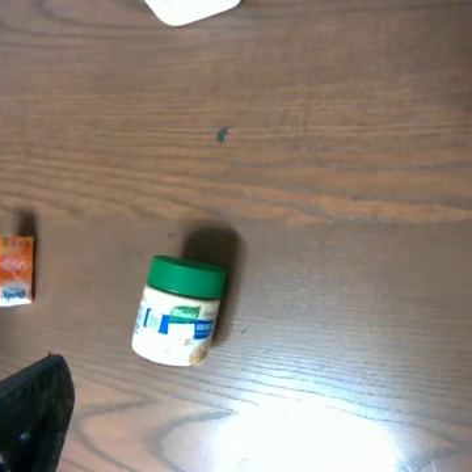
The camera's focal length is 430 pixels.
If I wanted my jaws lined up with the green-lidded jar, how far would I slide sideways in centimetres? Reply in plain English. The lateral offset of the green-lidded jar from the gripper fingertips is 7.8 centimeters left.
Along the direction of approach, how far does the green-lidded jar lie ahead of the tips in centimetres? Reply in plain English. Looking down the gripper's axis, the fingertips are behind the green-lidded jar by 23.0 centimeters.
